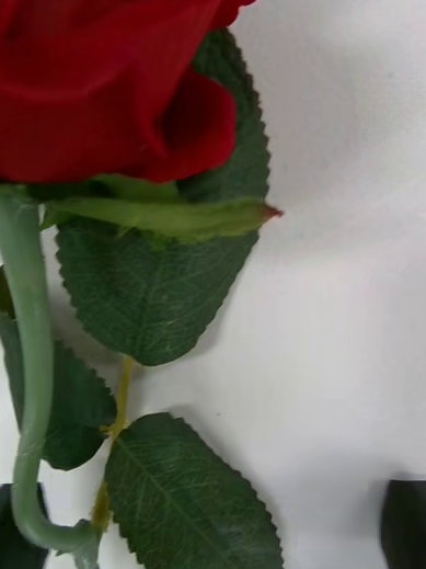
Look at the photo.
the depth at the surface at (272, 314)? 10.0 cm
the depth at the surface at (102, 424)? 10.3 cm
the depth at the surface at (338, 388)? 10.1 cm
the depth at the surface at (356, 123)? 8.9 cm
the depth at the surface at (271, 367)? 10.3 cm
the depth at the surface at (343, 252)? 9.4 cm
